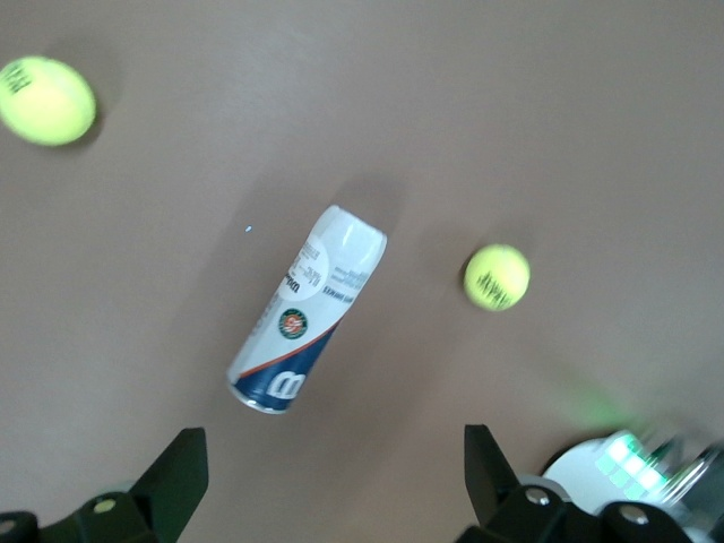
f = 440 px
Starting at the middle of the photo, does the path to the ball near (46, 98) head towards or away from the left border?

towards

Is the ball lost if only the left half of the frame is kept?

no

